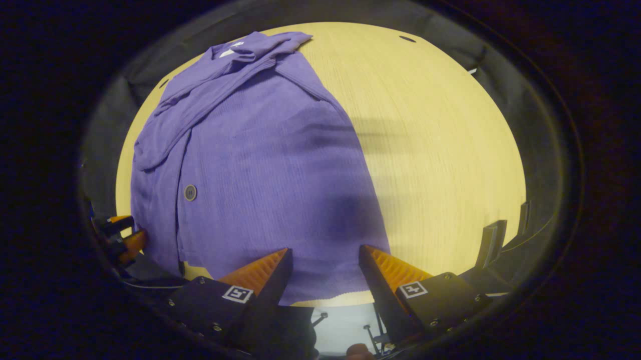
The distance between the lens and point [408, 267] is 3.6 inches.
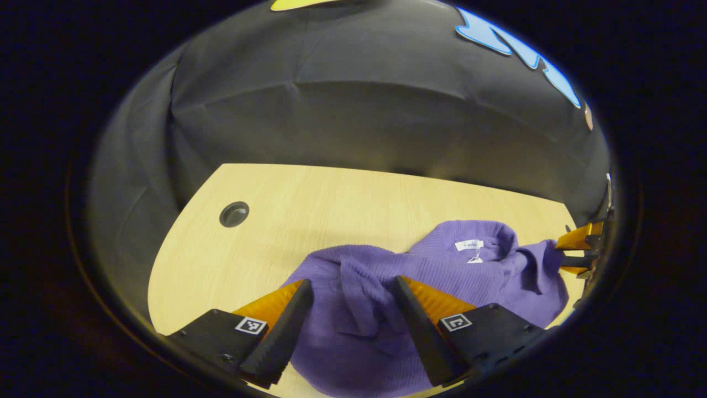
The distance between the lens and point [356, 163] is 14.4 inches.
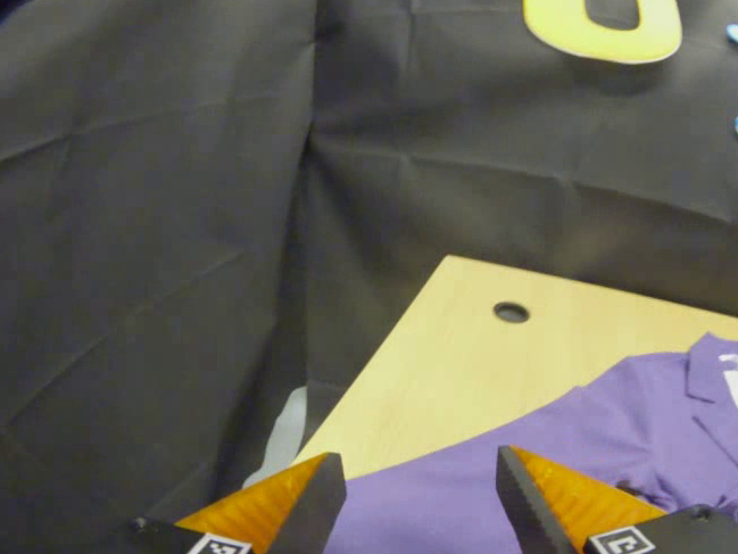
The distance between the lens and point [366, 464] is 11.8 inches.
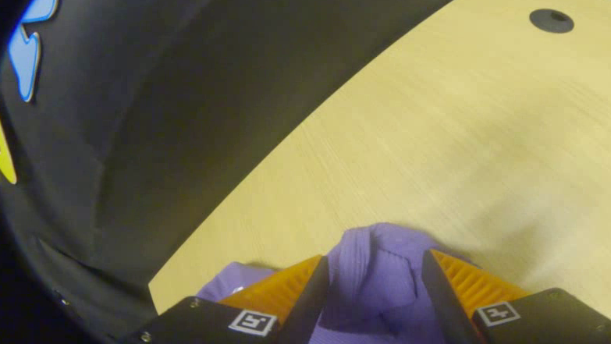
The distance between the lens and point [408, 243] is 6.3 inches.
